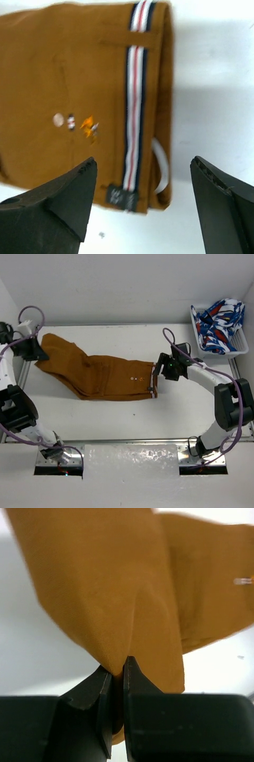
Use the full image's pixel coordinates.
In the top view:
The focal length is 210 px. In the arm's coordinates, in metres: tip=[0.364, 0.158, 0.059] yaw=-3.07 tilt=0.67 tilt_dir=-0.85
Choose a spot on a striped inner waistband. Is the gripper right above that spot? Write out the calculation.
Striped inner waistband: at (134, 105)
Where the gripper would land: (167, 134)
Offset right in the image ~ -0.022 m
Offset up in the image ~ 0.031 m
Image right, in the arm's axes = (cos(yaw), sin(yaw)) = (cos(-3.07), sin(-3.07)) = (-0.997, -0.072)
Image up, in the arm's axes = (-sin(yaw), cos(yaw)) = (0.072, -0.997)
Move = offset right * image right + offset up * image up = -0.022 * (-0.997, -0.072) + 0.031 * (0.072, -0.997) = (0.024, -0.029) m
Target = tip + move = (0.364, 0.158) + (0.024, -0.029) = (0.388, 0.129) m
Distance to move = sqrt(0.024**2 + (-0.029)**2) = 0.038 m
Lined up (within 0.02 m)? 0.038 >= 0.02, so no
